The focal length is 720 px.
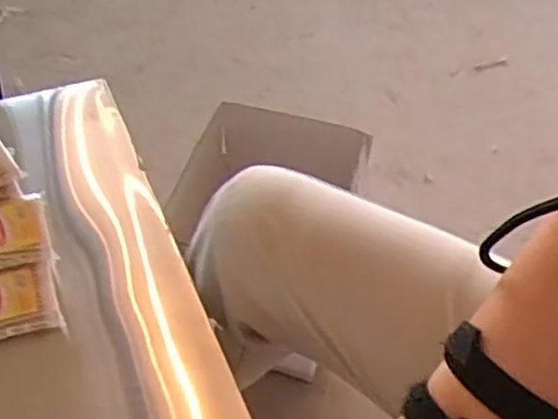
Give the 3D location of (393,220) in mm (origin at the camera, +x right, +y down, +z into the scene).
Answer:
(88, 8, 551)

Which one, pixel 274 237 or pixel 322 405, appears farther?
pixel 322 405

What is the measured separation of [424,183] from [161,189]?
455 millimetres

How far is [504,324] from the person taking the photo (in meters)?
0.37

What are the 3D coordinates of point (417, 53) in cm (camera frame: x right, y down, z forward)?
(28.6, -32.3, 149.2)

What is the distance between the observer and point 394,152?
1.29 meters

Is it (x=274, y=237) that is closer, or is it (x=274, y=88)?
(x=274, y=237)

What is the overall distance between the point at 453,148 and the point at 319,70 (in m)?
0.31

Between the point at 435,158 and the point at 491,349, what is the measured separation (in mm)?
949

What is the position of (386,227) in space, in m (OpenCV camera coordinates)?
(0.082, 0.014, 0.548)

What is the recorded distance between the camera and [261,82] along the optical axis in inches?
55.49

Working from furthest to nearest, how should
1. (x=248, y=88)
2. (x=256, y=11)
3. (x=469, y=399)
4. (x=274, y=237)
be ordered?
(x=256, y=11) > (x=248, y=88) > (x=274, y=237) > (x=469, y=399)

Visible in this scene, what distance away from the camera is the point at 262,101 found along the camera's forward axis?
4.618 ft

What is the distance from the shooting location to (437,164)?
1.29 m

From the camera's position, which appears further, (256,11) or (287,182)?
(256,11)

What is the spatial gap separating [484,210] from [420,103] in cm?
26.5

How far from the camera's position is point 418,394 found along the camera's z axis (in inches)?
15.80

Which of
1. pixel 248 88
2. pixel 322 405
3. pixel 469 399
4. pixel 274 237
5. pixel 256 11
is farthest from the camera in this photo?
pixel 256 11

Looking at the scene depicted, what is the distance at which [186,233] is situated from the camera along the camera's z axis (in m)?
1.03

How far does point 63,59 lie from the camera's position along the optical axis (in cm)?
136.3

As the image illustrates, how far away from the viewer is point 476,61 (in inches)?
58.93

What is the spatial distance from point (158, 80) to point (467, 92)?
612 mm

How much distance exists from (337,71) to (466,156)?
306 mm
